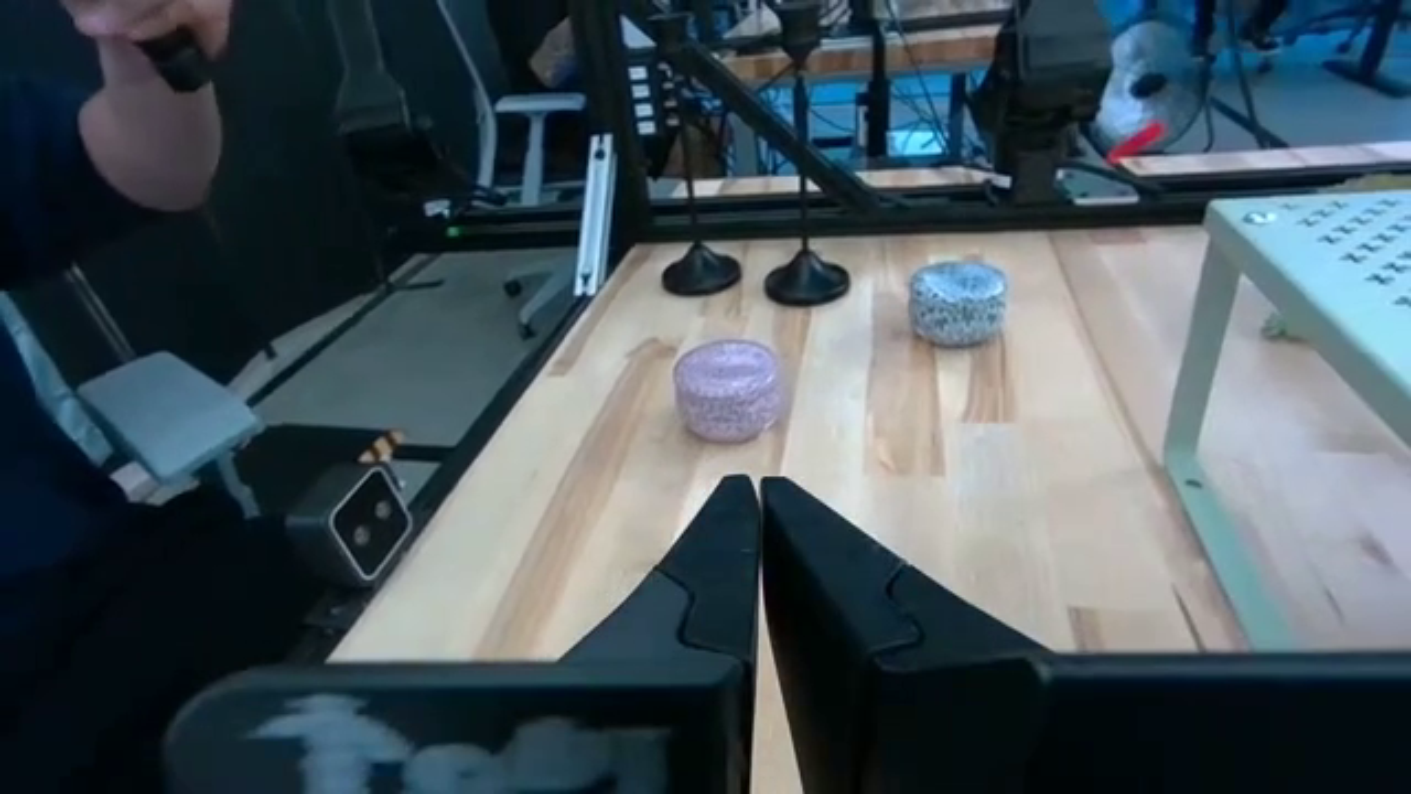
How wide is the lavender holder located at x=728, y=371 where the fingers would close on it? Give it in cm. 5.9 centimeters
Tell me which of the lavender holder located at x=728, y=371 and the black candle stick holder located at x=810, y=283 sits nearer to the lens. the lavender holder
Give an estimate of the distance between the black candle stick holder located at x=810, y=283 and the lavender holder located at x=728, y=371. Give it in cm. 17.7 centimeters
